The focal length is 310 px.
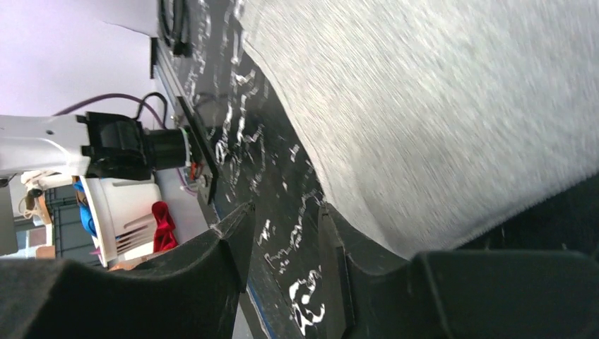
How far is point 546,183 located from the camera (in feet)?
0.356

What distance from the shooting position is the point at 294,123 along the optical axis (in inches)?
9.37

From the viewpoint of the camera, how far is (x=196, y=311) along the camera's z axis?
6.6cm

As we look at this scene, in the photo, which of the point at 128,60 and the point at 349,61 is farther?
the point at 128,60

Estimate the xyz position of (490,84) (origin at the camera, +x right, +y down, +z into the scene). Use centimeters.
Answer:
(7.4, -3.4, 11.9)

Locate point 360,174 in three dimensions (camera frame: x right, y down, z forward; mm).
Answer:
(36, 1, 185)

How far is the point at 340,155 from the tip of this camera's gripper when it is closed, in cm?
6.6

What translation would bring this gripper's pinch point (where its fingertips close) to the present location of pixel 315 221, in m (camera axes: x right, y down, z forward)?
(0.020, 0.020, 0.085)

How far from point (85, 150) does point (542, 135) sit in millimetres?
438

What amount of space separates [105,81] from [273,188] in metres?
0.548

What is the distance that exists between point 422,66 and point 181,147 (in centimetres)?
39.7

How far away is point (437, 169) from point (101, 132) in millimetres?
413

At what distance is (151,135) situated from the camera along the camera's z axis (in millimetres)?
443

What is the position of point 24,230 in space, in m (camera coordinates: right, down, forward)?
(-2.268, 0.477, 2.492)

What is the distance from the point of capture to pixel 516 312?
0.030m

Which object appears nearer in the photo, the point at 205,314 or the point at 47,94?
the point at 205,314

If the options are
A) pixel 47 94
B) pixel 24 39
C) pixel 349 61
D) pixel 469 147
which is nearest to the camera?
pixel 469 147

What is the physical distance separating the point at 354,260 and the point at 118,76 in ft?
2.353

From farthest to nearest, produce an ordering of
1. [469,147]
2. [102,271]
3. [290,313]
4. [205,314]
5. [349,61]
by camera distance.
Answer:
[290,313] > [349,61] > [469,147] > [205,314] > [102,271]

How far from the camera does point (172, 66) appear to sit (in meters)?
0.541

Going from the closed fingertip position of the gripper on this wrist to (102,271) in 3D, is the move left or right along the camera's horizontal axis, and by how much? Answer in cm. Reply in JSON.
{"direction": "left", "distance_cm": 1.9}

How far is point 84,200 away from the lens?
0.726m

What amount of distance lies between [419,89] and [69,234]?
304.4cm

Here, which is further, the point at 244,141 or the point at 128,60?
the point at 128,60

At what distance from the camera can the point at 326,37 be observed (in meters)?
0.192

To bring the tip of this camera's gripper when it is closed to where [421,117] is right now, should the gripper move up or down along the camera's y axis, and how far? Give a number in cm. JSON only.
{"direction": "up", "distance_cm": 4.4}

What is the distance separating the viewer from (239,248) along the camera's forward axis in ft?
0.370
